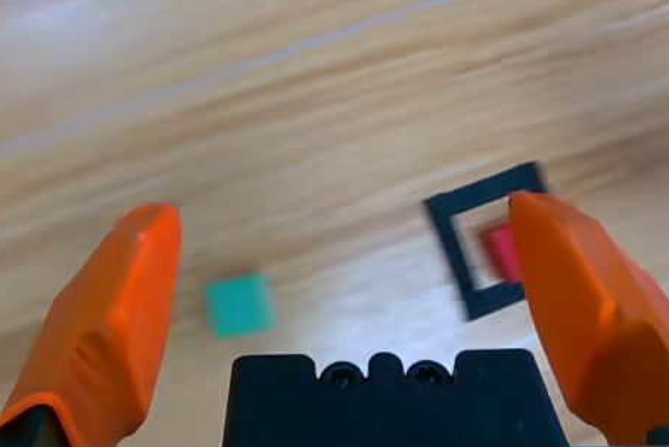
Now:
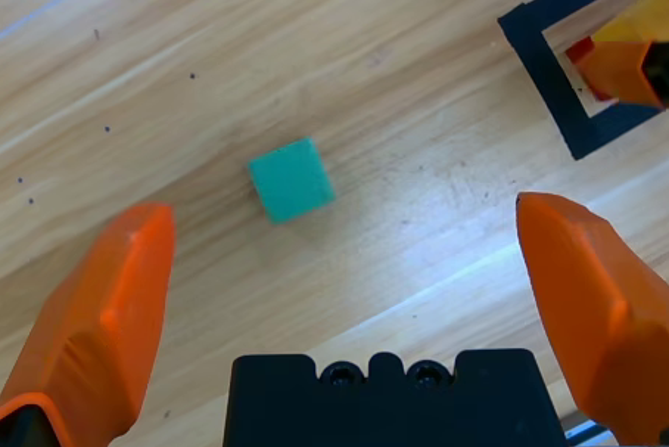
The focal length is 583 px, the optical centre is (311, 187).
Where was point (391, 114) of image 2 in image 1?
[328, 261]
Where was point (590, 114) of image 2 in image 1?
[477, 288]
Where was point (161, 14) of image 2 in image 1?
[159, 149]
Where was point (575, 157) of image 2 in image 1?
[469, 317]
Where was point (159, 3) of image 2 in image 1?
[160, 140]
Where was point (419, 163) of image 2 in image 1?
[344, 304]
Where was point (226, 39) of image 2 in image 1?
[208, 178]
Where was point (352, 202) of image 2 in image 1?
[286, 327]
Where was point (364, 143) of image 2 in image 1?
[304, 281]
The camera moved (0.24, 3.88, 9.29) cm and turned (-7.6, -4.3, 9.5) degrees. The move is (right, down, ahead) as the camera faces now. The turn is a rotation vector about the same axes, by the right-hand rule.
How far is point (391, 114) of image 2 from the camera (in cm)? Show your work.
Match in image 1: (328, 261)
Lens distortion: small
Without the rotation = (328, 261) rotated by (7.6, 4.3, -9.5) degrees = (377, 176)
Shift in y = 176 - 114 = 62 px
Pixels from centre = 176 - 187 = -11 px
Depth = (focal length · move down - pixels from centre · move ahead) / shift = (583 · 3.88 - (-11) · 9.29) / 62 = (2262.04 - (-102.19)) / 62 = 2364.23 / 62 = 38.1 cm
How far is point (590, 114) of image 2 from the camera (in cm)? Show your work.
Match in image 1: (477, 288)
Lens distortion: small
Without the rotation = (477, 288) rotated by (7.6, 4.3, -9.5) degrees = (531, 179)
Shift in y = 179 - 114 = 65 px
Pixels from centre = 179 - 187 = -8 px
Depth = (focal length · move down - pixels from centre · move ahead) / shift = (583 · 3.88 - (-8) · 9.29) / 65 = (2262.04 - (-74.32)) / 65 = 2336.36 / 65 = 35.9 cm
